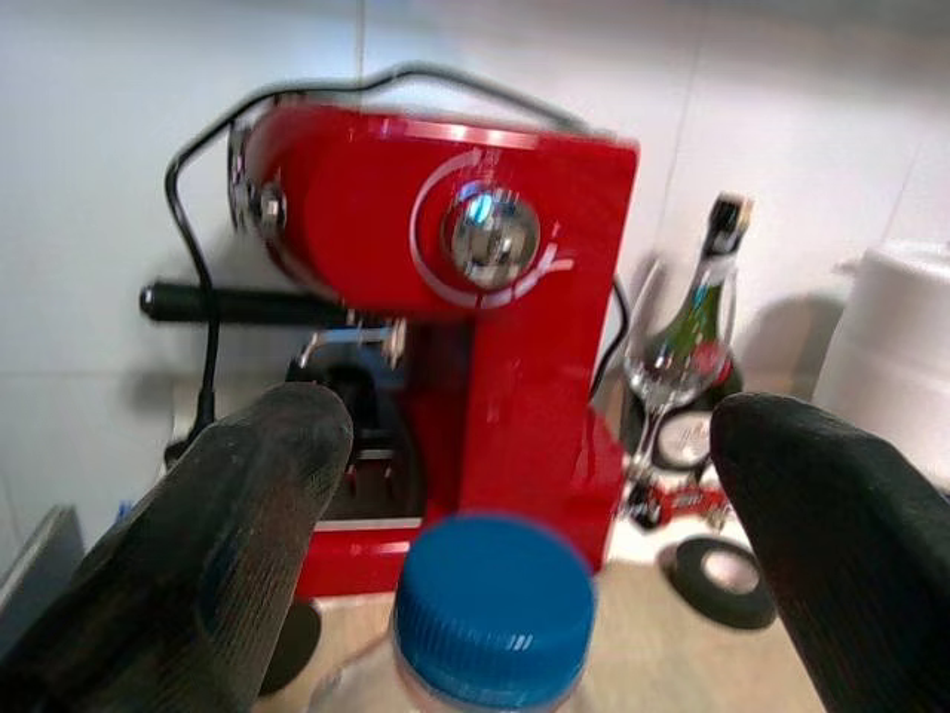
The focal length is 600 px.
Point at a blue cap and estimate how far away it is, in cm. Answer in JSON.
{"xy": [493, 606], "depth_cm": 9.5}
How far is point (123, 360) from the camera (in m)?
0.496
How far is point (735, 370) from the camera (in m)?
0.530
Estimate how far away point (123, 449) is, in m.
0.530
